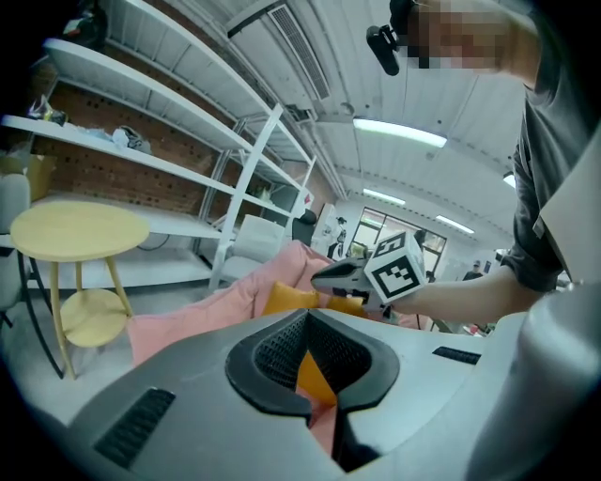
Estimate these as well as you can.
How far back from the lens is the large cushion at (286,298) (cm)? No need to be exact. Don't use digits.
Forty-four centimetres.

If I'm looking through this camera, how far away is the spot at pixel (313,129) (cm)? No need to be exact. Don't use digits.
Two hundred three centimetres.

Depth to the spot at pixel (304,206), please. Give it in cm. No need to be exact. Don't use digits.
Two hundred forty-one centimetres.

